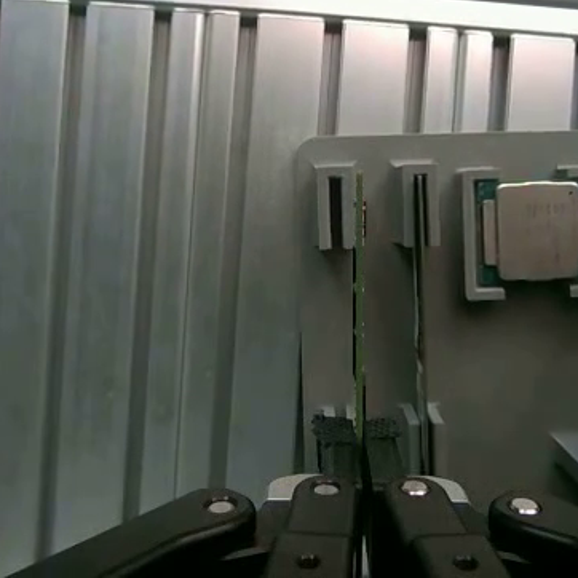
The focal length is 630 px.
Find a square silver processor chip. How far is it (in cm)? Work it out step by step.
Pixel: (538, 211)
Edges: (540, 182), (540, 280)
Apparent span = 280 - 182 = 98 px
Real span ~ 4.3 cm
Distance from the camera = focal length * real span / apparent span = 630 * 4.3 / 98 = 27.6 cm
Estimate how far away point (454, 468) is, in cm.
29.3
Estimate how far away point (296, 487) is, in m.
0.11
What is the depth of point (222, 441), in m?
0.29
